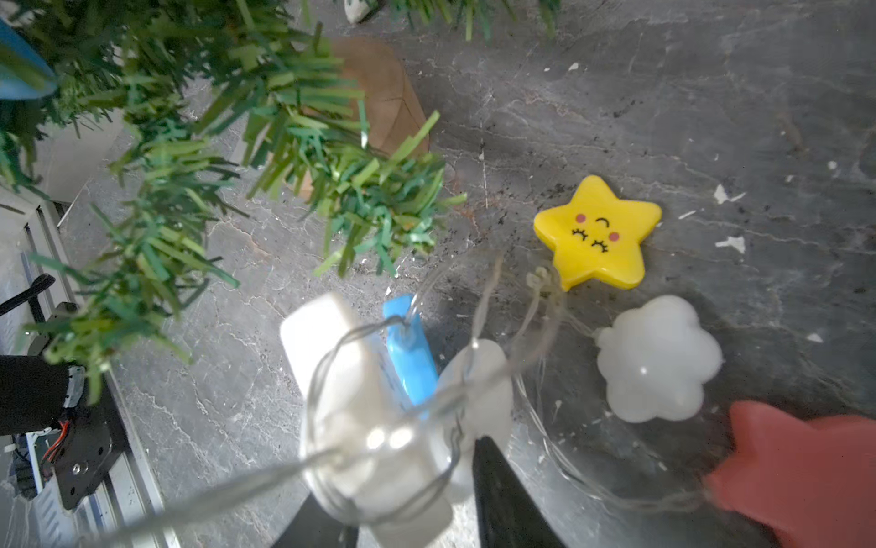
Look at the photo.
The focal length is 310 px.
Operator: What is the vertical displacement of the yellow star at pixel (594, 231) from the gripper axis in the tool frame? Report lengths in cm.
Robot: up 3.6 centimeters
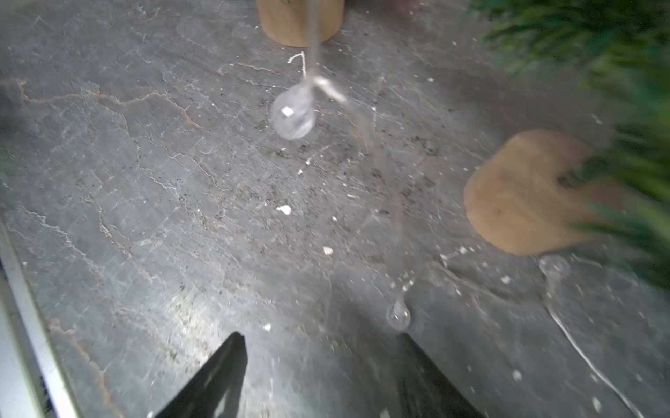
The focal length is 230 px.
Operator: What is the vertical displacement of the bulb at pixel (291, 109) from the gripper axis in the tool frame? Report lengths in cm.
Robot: up 6.5 centimeters
